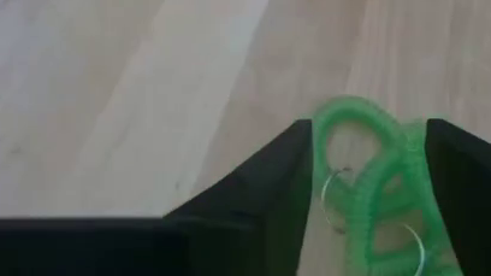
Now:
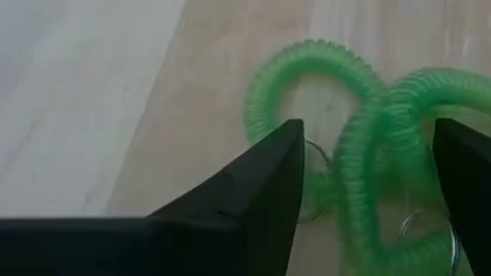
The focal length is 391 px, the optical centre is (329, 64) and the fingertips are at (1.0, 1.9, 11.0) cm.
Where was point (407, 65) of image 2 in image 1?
[418, 115]
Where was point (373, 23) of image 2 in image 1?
[395, 79]
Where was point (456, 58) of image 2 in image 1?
[453, 114]
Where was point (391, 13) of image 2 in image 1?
[408, 73]
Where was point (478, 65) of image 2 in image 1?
[468, 121]
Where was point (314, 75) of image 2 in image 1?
[350, 121]
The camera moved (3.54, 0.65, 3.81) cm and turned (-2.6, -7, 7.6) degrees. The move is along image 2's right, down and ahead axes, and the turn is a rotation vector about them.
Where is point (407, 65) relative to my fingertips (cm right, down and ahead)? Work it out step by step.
Same point in image 1: (418, 115)
Lens distortion: small
With the camera's turn undone = (418, 115) rotated by (2.6, 7, -7.6) degrees = (474, 83)
Disparity in x = 474 − 407 = 67 px
Pixels from centre = 474 − 329 = 145 px
Depth = (focal length × move right − pixels from centre × move ahead) ÷ disparity = (391 × 3.54 − 145 × 3.81) ÷ 67 = (1384.14 − 552.45) ÷ 67 = 831.69 ÷ 67 = 12.4 cm
Right of the camera = (x − centre x) × depth ÷ focal length = (407 − 329) × 12.4 ÷ 391 = 2.5 cm
Down from the camera = (y − centre y) × depth ÷ focal length = (65 − 64) × 12.4 ÷ 391 = 0.0 cm
From the fingertips = (right, down, depth) − fingertips = (2.5, 0.0, 12.4) − (1.0, 1.9, 11.0) = (1.5, -1.9, 1.4) cm
Would the fingertips close on that exact spot? no
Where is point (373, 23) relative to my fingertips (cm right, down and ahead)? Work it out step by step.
Same point in image 1: (395, 79)
Lens distortion: small
With the camera's turn undone = (395, 79) rotated by (2.6, 7, -7.6) degrees = (446, 49)
Disparity in x = 446 − 373 = 73 px
Pixels from centre = 446 − 329 = 117 px
Depth = (focal length × move right − pixels from centre × move ahead) ÷ disparity = (391 × 3.54 − 117 × 3.81) ÷ 73 = (1384.14 − 445.77) ÷ 73 = 938.37 ÷ 73 = 12.9 cm
Right of the camera = (x − centre x) × depth ÷ focal length = (373 − 329) × 12.9 ÷ 391 = 1.5 cm
Down from the camera = (y − centre y) × depth ÷ focal length = (23 − 64) × 12.9 ÷ 391 = -1.4 cm
From the fingertips = (right, down, depth) − fingertips = (1.5, -1.4, 12.9) − (1.0, 1.9, 11.0) = (0.5, -3.3, 1.9) cm
Would the fingertips close on that exact spot? no
